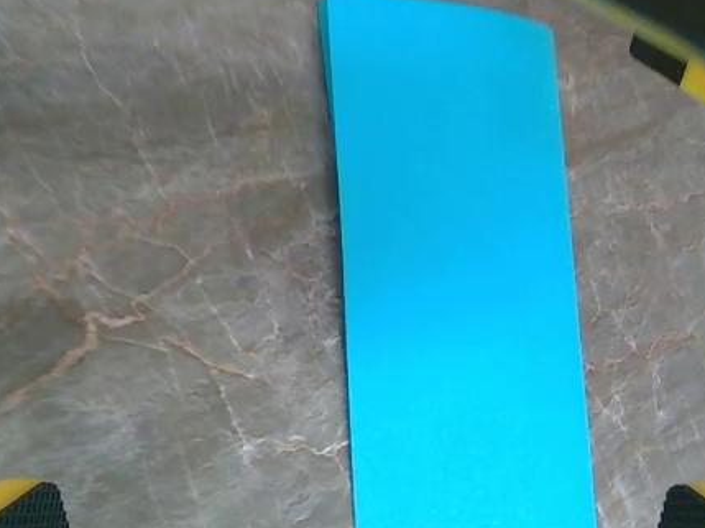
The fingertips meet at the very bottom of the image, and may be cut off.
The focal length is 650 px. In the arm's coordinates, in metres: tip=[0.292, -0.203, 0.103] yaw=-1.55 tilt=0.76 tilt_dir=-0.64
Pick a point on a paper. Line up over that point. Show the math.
Paper: pixel (465, 367)
Going straight down, the gripper lands at: (196, 440)
Offset right in the picture ≈ 0.088 m
Offset up in the picture ≈ 0.017 m
Picture right, in the arm's axes = (cos(yaw), sin(yaw)) = (cos(-1.55), sin(-1.55)) = (0.021, -1.000)
Picture up, in the arm's axes = (-sin(yaw), cos(yaw)) = (1.000, 0.021)
Move = offset right * picture right + offset up * picture up = 0.088 * (0.021, -1.000) + 0.017 * (1.000, 0.021) = (0.019, -0.088) m
New position = tip + move = (0.292, -0.203) + (0.019, -0.088) = (0.311, -0.291) m
Distance to move = sqrt(0.019^2 + (-0.088)^2) = 0.090 m
Lined up before the move (within 0.02 m)? 0.090 >= 0.02, so no
